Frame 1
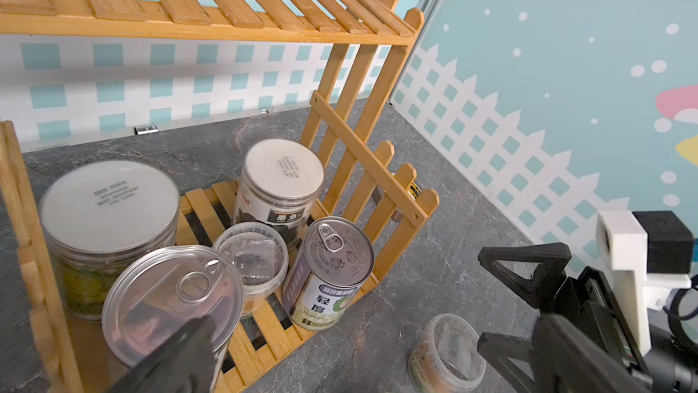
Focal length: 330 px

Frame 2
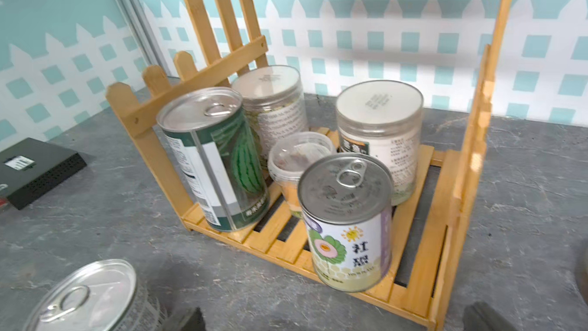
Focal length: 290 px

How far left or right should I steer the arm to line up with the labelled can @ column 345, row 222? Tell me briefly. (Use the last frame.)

About 0.008 m right.

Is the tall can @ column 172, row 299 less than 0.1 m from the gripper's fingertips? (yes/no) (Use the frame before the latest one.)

no

